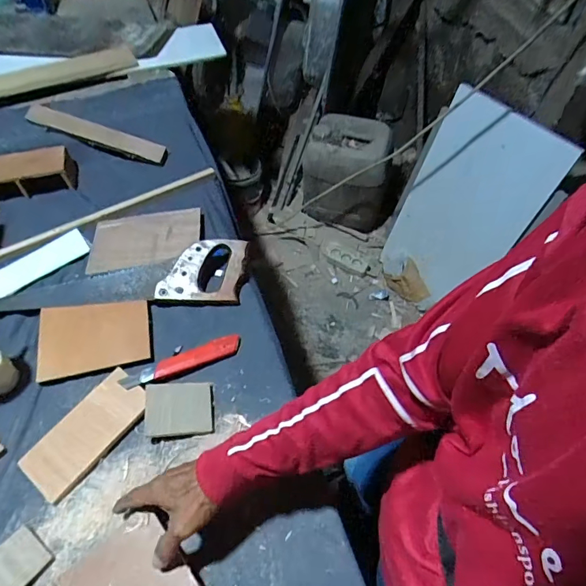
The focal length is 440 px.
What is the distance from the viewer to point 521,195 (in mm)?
1314

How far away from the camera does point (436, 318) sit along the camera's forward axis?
0.370 meters

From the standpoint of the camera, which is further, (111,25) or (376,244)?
(376,244)

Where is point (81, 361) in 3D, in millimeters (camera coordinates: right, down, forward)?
(-307, 100, 643)

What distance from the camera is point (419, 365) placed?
365 millimetres

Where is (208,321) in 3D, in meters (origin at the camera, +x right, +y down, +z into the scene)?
(-0.133, 0.045, 0.699)

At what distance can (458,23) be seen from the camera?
126.8 centimetres

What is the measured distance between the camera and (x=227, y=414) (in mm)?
611

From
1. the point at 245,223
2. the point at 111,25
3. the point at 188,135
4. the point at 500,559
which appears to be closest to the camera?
the point at 500,559

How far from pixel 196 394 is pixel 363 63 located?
1566mm

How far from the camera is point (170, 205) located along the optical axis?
32.23 inches

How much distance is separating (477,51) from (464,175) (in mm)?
395

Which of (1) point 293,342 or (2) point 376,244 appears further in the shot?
(2) point 376,244

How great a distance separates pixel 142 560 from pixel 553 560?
1.389ft

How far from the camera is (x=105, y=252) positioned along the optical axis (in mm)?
750

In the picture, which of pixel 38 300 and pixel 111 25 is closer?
pixel 38 300

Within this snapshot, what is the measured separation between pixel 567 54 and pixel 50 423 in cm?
126.3

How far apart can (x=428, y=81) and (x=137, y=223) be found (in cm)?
119.0

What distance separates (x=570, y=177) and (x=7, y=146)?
127.7 centimetres

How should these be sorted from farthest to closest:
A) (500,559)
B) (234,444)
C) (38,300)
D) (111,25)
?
(111,25), (38,300), (234,444), (500,559)

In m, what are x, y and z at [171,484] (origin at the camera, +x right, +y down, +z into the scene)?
(-0.129, 0.203, 0.469)

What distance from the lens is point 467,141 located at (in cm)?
119.0

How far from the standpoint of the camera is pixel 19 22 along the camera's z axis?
1.277 meters
